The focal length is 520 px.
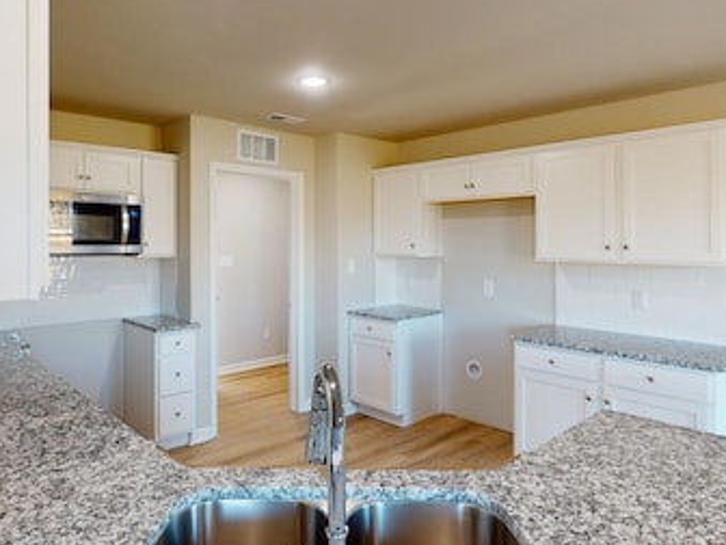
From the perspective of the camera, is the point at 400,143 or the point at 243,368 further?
the point at 243,368

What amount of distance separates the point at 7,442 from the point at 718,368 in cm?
303

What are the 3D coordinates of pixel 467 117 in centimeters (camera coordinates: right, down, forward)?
(77, -118, 392)

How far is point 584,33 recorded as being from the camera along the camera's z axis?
2.33 metres

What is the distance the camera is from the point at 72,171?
326cm

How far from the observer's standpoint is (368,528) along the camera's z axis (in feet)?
3.94

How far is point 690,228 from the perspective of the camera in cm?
304

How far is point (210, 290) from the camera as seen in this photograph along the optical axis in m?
3.86

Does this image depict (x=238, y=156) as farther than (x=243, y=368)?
No

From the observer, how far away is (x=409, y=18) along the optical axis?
2110mm

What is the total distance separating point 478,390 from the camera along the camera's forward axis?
4.35m

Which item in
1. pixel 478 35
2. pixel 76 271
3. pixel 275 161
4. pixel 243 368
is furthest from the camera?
pixel 243 368

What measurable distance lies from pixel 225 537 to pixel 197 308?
2.80 meters

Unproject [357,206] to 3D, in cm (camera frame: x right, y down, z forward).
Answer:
(-7, -59, 453)

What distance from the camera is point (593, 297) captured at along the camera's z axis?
3660 millimetres

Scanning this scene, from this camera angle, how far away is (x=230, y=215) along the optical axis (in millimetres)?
5686

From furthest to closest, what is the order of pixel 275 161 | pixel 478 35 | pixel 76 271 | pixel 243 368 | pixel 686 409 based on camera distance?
pixel 243 368 > pixel 275 161 > pixel 76 271 > pixel 686 409 > pixel 478 35

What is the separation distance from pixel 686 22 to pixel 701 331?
1.84 meters

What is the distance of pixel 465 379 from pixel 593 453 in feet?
9.81

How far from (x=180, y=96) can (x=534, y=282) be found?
2.82 metres

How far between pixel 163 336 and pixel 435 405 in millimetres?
2344

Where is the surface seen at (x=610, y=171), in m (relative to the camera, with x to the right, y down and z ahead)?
(1.49, -0.62, 3.26)

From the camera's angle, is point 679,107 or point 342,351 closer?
point 679,107
